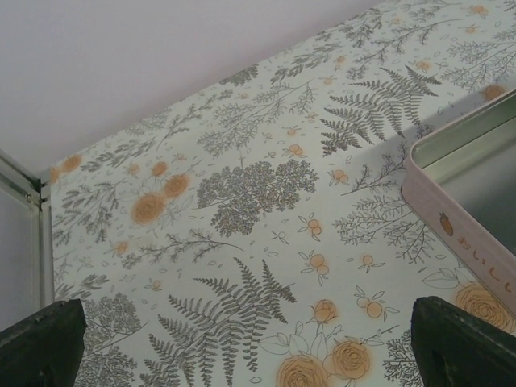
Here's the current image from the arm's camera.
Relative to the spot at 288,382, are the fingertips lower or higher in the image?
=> Higher
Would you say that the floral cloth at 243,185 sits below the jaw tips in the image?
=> No
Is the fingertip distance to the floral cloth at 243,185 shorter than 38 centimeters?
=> Yes
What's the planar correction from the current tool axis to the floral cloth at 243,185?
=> Left 0.1 centimeters; down 8.0 centimeters
